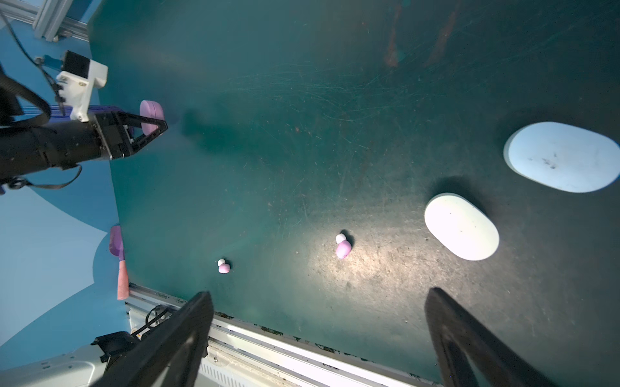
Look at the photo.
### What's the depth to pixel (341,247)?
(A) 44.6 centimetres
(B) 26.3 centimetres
(B) 26.3 centimetres

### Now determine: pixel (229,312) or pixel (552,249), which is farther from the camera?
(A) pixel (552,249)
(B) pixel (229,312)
(B) pixel (229,312)

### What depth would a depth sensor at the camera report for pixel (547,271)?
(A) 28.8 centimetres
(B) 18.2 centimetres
(B) 18.2 centimetres

